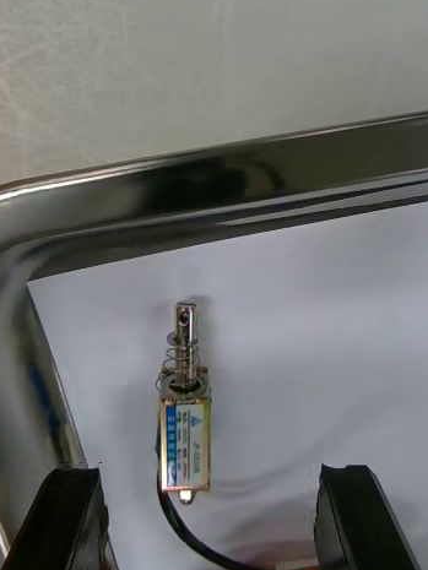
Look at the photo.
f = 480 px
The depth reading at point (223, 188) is 9 centimetres.
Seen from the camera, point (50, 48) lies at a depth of 11 centimetres.
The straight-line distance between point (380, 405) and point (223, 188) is 9 centimetres.
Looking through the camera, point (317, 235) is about 13 centimetres away.
